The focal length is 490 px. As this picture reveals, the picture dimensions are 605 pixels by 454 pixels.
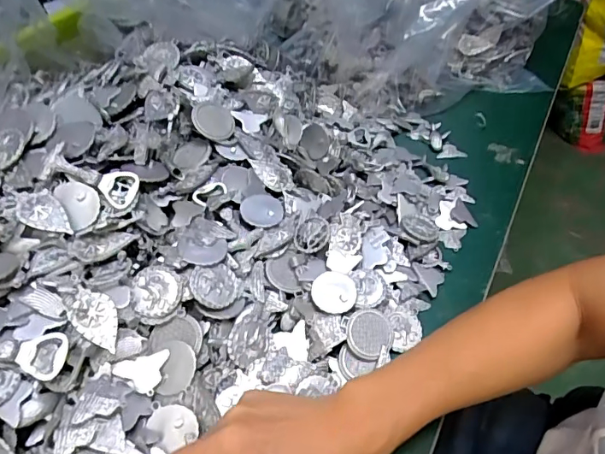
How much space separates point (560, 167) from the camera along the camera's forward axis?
5.570ft

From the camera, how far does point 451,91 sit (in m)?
0.62

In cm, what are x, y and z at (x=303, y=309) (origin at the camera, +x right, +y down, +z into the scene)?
(0.2, 6.7, 40.1)

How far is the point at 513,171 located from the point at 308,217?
26.3 centimetres

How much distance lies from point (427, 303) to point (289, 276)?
0.12 m

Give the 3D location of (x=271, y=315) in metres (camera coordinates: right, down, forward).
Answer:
(-0.024, 0.072, 0.404)

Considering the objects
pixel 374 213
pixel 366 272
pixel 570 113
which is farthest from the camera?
pixel 570 113

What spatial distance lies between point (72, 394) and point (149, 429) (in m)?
0.06

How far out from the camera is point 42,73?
2.035ft

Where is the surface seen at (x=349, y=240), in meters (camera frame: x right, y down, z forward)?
(0.043, 0.012, 0.434)

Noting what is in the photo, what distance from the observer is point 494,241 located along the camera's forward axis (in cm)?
47.1

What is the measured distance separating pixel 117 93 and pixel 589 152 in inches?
68.23

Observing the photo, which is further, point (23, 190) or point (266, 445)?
point (23, 190)

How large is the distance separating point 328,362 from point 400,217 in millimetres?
163

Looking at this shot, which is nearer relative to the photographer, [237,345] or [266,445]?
[266,445]

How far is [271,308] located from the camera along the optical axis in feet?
1.32

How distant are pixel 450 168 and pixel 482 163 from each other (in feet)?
0.18

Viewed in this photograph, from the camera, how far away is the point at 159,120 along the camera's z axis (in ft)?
1.50

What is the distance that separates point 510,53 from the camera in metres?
0.63

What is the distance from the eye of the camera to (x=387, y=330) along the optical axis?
0.40m

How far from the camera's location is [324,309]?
0.40m

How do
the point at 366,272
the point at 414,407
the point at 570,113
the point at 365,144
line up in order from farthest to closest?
the point at 570,113 → the point at 365,144 → the point at 366,272 → the point at 414,407
